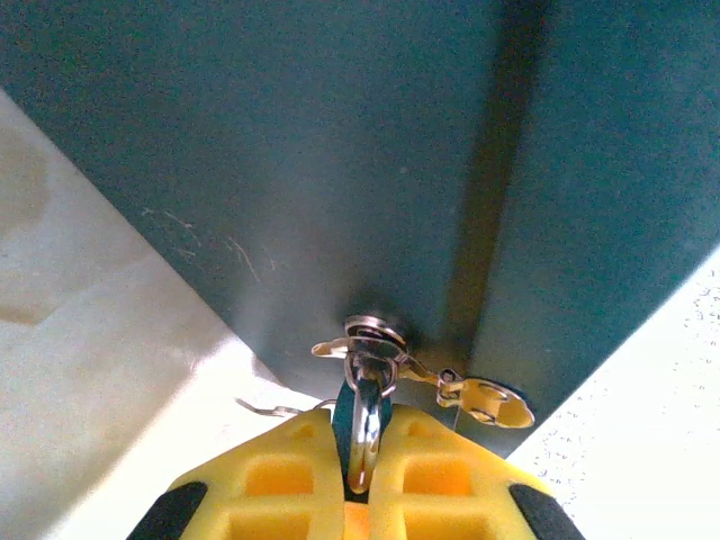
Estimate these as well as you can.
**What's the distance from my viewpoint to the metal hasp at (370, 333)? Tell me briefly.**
The range from the camera to the metal hasp at (370, 333) is 7.8 cm.

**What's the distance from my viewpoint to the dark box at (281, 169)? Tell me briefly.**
The range from the camera to the dark box at (281, 169) is 5.1 cm.

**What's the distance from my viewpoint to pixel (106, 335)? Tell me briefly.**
The range from the camera to pixel (106, 335) is 7.7 cm.

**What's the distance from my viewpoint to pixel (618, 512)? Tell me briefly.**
The range from the camera to pixel (618, 512) is 58.5 cm.

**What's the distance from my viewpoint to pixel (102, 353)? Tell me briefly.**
The range from the camera to pixel (102, 353) is 7.7 cm.

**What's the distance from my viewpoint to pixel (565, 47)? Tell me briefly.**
The range from the camera to pixel (565, 47) is 3.2 cm.

